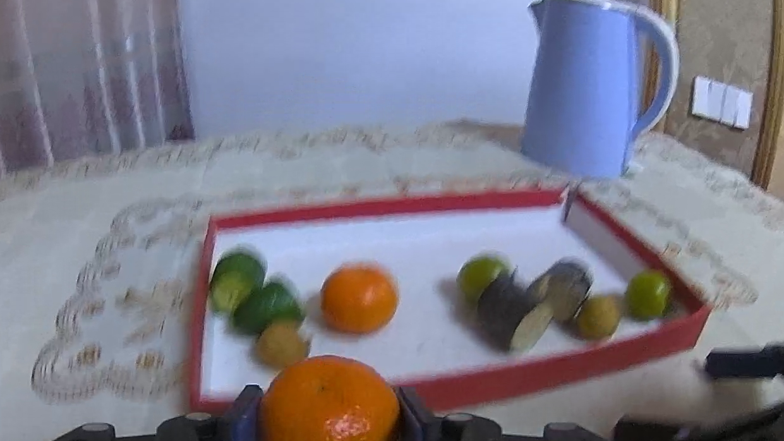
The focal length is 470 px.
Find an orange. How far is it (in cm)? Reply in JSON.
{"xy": [329, 412], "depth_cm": 12.2}
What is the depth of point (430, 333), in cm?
27.6
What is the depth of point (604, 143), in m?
0.501
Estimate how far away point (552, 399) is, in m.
0.227
